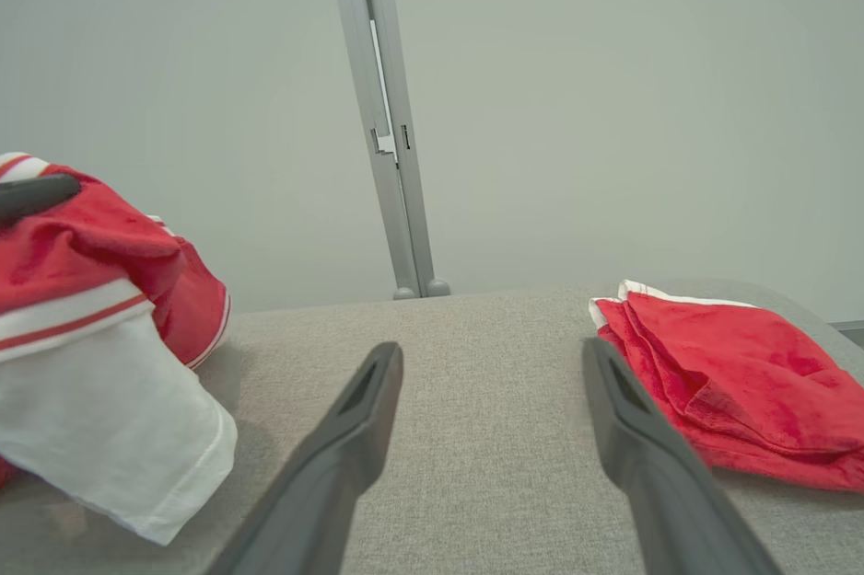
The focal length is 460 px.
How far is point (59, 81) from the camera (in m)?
0.605
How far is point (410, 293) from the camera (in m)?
0.777
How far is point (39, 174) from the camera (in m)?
0.186
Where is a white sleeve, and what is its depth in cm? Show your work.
Position in the image: (89, 409)
Edge pixels: (37, 475), (155, 328)
Span in the image = sqrt((155 - 37)**2 + (475 - 328)**2) = 189 px
Real span ~ 7.4 cm
Depth = focal length * real span / span in the image = 460 * 7.4 / 189 = 18.0 cm
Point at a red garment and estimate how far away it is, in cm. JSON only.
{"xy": [776, 417], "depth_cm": 24.2}
